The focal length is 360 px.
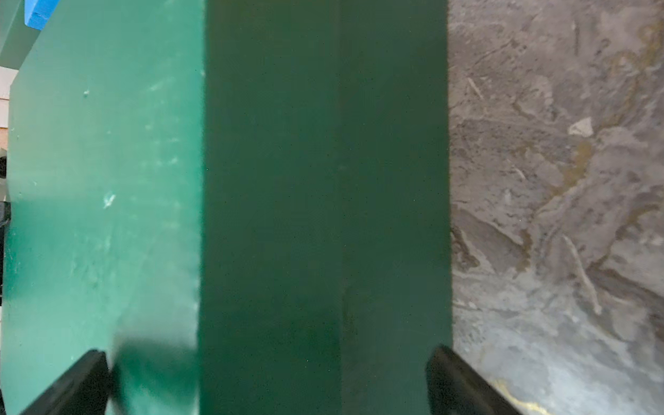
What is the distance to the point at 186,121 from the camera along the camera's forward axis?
2.52 inches

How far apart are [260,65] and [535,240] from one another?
119 millimetres

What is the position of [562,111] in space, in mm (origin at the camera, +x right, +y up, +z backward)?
(77, 32, -134)

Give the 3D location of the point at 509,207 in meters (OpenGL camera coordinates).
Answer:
(0.064, 0.001, -0.147)

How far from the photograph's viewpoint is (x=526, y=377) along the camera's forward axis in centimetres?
14.8

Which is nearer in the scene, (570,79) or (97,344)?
(97,344)

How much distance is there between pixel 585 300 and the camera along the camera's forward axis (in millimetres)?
136

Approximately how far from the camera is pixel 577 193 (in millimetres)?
134

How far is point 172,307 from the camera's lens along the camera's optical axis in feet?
0.219

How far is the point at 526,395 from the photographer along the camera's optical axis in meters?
0.148

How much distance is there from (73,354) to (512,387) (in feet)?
0.510

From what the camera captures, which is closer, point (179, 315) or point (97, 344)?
point (179, 315)

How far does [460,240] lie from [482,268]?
1.2cm

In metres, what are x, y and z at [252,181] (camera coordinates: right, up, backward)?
(-0.016, 0.005, -0.067)

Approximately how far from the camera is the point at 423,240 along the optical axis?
140 mm

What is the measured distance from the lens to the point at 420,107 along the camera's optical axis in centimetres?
13.6

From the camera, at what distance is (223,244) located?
0.063 meters

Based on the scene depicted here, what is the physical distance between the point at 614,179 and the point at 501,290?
50mm

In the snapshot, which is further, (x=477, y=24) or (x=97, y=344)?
(x=477, y=24)

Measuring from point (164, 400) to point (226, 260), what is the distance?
0.098 ft

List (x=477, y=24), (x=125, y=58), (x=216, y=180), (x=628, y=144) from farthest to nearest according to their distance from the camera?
(x=477, y=24) → (x=628, y=144) → (x=125, y=58) → (x=216, y=180)

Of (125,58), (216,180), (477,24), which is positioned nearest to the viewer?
(216,180)

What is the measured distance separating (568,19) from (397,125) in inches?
2.64
